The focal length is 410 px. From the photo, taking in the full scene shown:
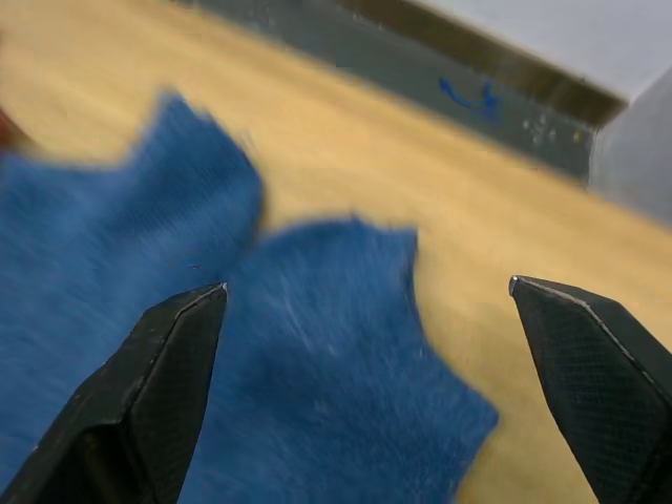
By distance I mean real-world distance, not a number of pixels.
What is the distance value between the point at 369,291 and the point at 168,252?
0.219 feet

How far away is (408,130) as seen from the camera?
0.526ft

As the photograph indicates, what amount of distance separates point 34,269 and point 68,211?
2.2 centimetres

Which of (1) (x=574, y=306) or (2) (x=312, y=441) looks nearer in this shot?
(1) (x=574, y=306)

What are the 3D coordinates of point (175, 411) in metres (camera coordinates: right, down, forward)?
(-0.028, 0.029, 0.071)

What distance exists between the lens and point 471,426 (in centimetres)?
11.5

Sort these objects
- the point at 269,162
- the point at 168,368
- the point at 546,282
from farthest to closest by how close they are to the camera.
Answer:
the point at 269,162 → the point at 546,282 → the point at 168,368

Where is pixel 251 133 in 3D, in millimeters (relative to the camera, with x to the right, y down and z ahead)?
(-32, -43, 155)

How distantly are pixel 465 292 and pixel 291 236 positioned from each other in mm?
61

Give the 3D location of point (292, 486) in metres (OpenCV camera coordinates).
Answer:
(-0.012, 0.063, 0.107)

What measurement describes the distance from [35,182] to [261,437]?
0.12 metres

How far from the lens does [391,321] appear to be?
0.13 m

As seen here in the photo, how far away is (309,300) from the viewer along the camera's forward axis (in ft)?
0.43

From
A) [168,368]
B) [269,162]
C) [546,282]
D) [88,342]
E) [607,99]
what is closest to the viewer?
[168,368]

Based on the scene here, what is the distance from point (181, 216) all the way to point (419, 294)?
0.274ft

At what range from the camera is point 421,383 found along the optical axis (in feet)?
0.39

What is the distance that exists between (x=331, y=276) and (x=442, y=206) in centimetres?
4.9

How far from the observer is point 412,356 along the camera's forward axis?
0.401 feet

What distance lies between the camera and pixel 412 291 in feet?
0.43

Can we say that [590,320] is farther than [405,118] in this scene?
No

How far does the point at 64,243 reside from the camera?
134 mm

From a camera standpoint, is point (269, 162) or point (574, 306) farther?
point (269, 162)

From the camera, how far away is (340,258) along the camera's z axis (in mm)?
137
